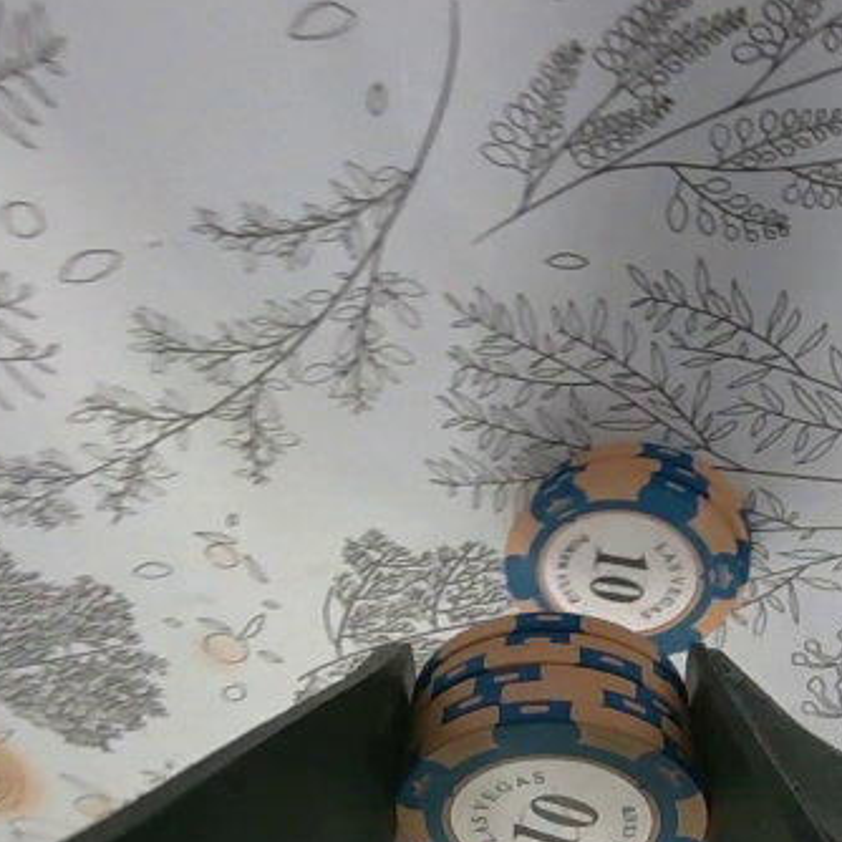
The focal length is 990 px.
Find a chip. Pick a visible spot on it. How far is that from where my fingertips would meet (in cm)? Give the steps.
Where the fingertips would meet: pixel (551, 672), depth ≈ 14.9 cm
Chip: pixel (616, 540), depth ≈ 16.3 cm
Ahead = object depth - fingertip depth = 16.3 - 14.9 = 1.4 cm
Right of the fingertips ≈ 1.0 cm
Down from the fingertips ≈ -2.0 cm
Straight-line distance = √(ahead² + right² + down²) = √(1.4² + 1.0² + (-2.0)²) = 2.6 cm
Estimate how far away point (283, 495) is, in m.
0.179
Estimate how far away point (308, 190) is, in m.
0.143
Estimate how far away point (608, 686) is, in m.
0.122
